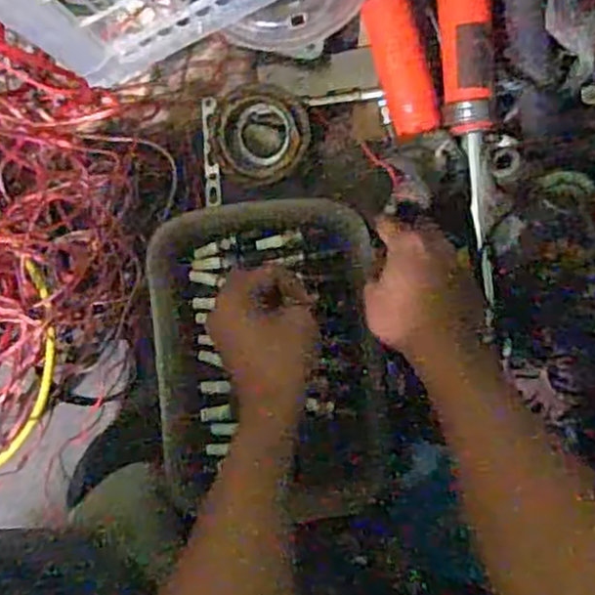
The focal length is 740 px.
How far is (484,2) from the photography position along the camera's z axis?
0.56m

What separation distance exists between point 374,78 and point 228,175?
0.466ft

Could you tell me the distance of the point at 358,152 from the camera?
60.8 cm

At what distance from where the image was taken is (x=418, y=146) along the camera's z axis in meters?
0.59

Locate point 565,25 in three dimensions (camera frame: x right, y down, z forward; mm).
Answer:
(188, -195, 549)

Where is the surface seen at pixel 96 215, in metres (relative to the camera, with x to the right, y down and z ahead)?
(-0.166, -0.068, 0.589)

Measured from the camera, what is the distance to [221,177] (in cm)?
62.4

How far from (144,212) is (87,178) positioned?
0.06 metres

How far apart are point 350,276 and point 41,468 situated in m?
0.32

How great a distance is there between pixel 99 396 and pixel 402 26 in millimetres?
393

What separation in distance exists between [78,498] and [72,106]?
342mm

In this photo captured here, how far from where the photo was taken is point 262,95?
0.62 meters

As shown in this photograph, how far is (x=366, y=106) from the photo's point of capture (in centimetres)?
60.6

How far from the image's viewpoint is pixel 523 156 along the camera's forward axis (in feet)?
1.90

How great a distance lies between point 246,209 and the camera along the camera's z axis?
615 millimetres

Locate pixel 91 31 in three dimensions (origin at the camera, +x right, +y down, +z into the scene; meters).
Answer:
(-0.134, -0.174, 0.461)

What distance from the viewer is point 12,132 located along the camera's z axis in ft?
1.91

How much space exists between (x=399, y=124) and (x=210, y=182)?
0.532 feet
